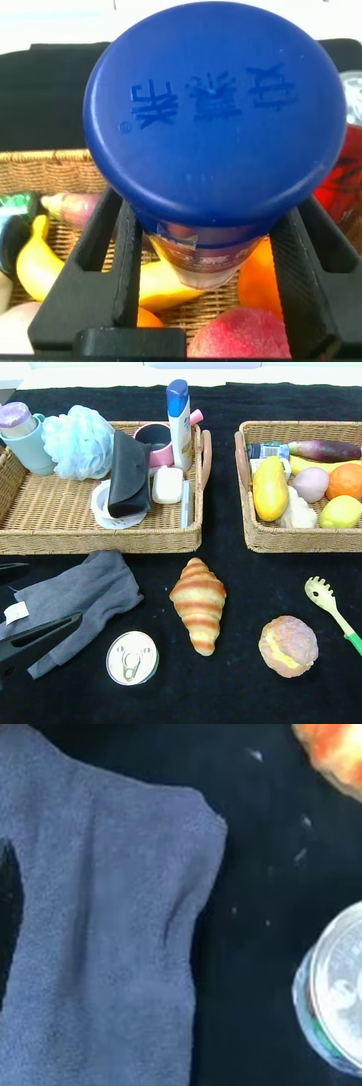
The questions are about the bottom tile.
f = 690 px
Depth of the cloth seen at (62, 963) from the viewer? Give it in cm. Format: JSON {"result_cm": 25.1}
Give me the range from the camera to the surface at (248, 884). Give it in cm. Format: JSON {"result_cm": 28.7}
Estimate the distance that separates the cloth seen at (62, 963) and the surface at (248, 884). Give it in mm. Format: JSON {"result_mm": 84}
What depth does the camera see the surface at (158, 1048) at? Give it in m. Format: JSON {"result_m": 0.254}
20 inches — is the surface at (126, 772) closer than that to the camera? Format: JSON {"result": true}
